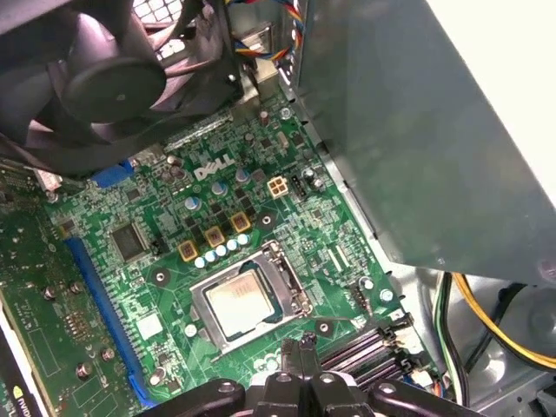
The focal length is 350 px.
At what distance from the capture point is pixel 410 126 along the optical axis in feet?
0.388

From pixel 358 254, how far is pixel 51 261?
17.6cm

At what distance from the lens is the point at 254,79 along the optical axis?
0.199 m

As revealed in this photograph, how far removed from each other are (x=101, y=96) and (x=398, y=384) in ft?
0.446

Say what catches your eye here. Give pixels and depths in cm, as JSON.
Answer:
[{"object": "black round fan", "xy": [114, 82], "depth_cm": 11.8}, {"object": "small flat square cpu", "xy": [245, 307], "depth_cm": 20.8}, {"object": "green motherboard", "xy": [287, 218], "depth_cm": 21.9}]

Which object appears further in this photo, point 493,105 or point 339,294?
point 339,294

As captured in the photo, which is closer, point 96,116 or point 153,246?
point 96,116

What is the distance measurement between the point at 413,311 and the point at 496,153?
16.2 centimetres

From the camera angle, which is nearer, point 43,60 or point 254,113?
point 43,60

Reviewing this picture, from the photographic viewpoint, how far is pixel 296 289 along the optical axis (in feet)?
0.692

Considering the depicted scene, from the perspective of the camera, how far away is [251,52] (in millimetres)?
181

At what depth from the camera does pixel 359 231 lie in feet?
0.717

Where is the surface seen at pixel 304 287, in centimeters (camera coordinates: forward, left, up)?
(21.5, -1.7, -4.6)

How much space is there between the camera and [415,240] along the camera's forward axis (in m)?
0.165

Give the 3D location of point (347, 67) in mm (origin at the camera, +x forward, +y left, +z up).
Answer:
(142, -29, 60)

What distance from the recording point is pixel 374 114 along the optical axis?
0.459 ft

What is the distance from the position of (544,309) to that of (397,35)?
0.221m

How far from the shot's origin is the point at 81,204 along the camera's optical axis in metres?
0.220
